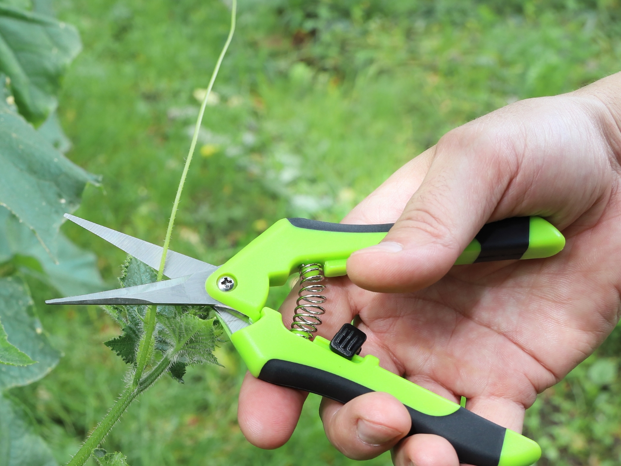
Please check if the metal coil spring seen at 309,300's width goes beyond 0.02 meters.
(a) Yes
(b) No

b

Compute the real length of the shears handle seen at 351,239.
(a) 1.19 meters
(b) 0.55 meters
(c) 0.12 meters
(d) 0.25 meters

c

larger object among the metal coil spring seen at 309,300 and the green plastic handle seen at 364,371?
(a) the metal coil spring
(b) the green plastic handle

b

